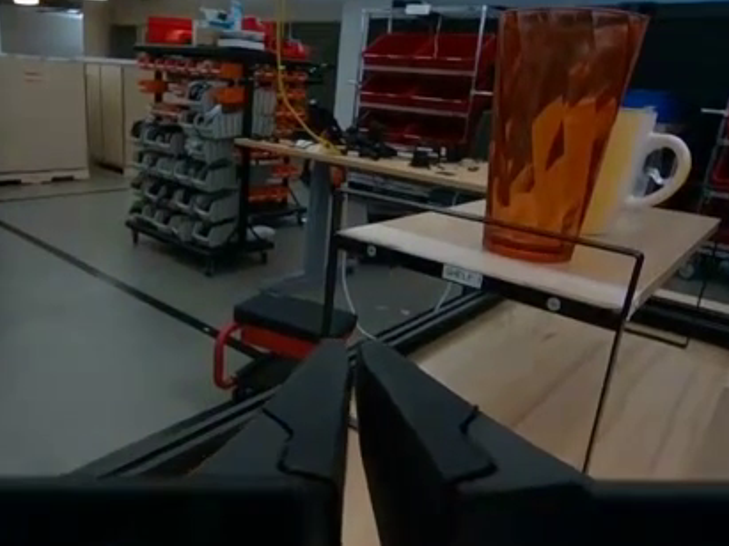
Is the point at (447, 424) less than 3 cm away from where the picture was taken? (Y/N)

N

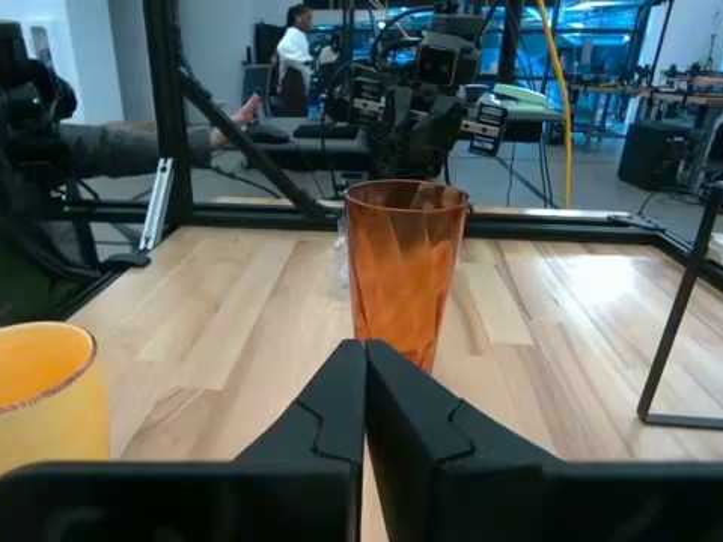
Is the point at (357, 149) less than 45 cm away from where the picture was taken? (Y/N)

N

